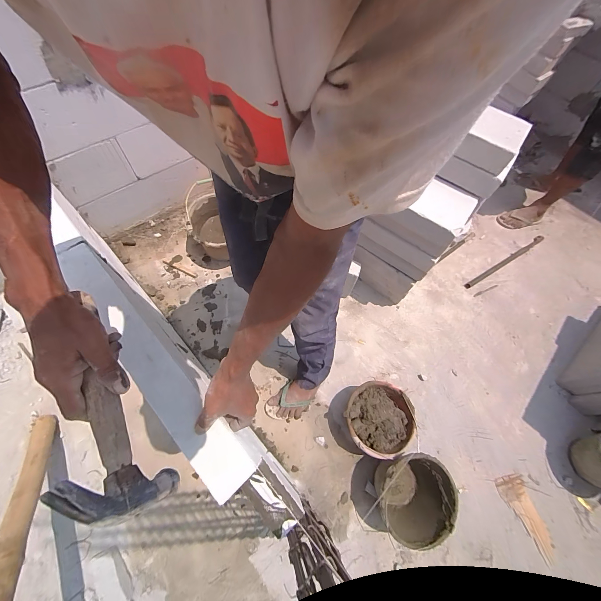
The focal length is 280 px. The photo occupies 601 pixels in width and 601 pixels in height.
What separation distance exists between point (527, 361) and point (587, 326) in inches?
14.51

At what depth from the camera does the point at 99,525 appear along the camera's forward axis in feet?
2.881

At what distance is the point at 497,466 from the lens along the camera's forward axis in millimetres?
1008

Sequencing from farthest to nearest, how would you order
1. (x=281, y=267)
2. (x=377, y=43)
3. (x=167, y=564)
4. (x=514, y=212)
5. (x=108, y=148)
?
1. (x=514, y=212)
2. (x=108, y=148)
3. (x=167, y=564)
4. (x=281, y=267)
5. (x=377, y=43)

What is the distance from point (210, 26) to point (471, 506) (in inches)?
53.38

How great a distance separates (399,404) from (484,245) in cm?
102.8

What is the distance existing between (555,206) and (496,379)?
1.143 m

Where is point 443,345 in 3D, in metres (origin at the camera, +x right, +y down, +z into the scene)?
(0.616, 0.196, 1.194)

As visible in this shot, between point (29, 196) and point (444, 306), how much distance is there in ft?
4.594

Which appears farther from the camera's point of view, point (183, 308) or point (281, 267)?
point (183, 308)

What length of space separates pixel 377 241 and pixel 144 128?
3.211 feet

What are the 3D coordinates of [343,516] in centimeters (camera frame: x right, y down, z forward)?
(14.5, 73.1, 93.5)

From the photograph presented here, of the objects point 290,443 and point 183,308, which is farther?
point 183,308

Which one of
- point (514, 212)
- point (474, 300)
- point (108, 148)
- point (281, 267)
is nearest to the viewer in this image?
point (281, 267)

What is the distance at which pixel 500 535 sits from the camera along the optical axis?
3.028 feet

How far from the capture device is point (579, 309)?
1280 millimetres

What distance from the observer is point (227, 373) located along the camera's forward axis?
426mm

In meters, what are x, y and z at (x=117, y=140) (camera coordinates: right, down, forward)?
(-0.678, -0.594, 1.027)

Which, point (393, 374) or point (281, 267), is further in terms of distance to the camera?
point (393, 374)

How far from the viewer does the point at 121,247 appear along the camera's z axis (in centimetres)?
129.2

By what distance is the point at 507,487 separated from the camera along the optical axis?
38.55 inches

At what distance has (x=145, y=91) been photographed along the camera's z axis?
246mm

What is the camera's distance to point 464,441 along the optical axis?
3.406ft
